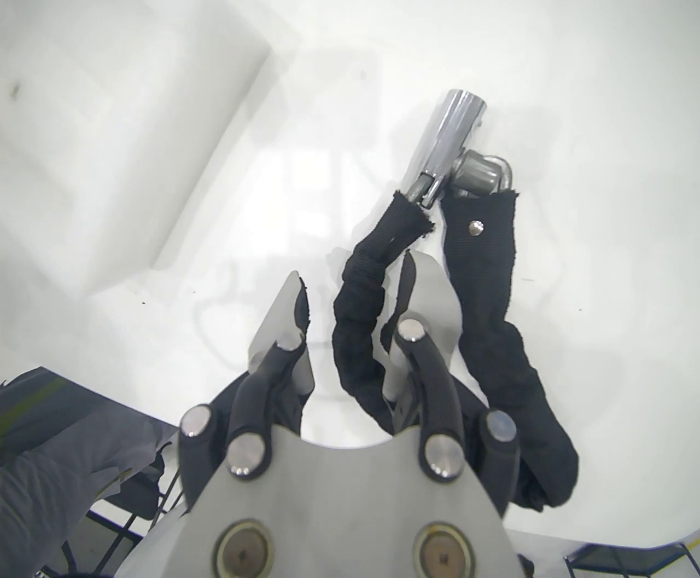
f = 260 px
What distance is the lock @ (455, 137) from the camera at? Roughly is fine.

Roughly 11 centimeters from the viewpoint.

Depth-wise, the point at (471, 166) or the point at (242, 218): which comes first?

The point at (471, 166), by the look of it.

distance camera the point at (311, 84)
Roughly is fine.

Depth: 12 centimeters.

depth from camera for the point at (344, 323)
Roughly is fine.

Its depth is about 14 centimeters.

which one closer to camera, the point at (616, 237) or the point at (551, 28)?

The point at (551, 28) is closer.

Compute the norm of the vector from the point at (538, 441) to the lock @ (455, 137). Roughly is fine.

Estimated: 17 centimeters.

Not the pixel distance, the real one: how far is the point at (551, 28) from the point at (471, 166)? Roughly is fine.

That's roughly 7 centimeters.

